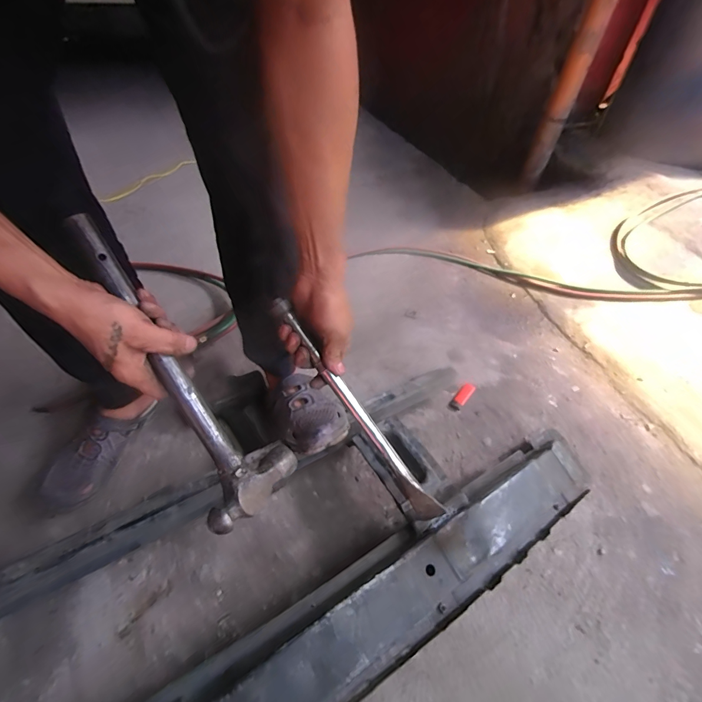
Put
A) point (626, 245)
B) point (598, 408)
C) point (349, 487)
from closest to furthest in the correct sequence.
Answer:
point (349, 487) → point (598, 408) → point (626, 245)

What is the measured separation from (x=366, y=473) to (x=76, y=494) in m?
0.470

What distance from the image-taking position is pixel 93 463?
2.080 ft

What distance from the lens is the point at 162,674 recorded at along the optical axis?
496mm

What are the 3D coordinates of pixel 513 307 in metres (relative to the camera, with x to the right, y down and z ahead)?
(0.445, -0.118, 1.047)

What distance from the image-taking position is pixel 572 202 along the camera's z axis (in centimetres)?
131.5

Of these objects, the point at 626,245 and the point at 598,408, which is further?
the point at 626,245

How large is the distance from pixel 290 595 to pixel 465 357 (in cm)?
61.5

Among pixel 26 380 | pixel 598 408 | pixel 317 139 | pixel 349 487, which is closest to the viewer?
pixel 317 139

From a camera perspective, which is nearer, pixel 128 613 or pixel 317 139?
pixel 317 139

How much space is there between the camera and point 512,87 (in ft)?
5.457

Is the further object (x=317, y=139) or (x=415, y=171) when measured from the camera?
(x=415, y=171)

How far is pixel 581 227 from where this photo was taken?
4.048ft

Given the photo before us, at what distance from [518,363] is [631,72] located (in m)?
1.305

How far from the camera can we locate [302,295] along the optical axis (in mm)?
465

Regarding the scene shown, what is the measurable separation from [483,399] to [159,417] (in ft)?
2.171

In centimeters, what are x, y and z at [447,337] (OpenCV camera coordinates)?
(24.2, -3.3, 95.9)

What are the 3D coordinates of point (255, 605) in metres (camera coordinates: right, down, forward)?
(-0.136, 0.364, 0.549)

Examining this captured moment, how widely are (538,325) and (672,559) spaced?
0.560 metres

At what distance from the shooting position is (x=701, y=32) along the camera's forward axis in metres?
1.155

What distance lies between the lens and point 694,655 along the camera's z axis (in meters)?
0.542

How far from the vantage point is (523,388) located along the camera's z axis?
0.863 m

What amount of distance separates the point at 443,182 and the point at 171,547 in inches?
62.68
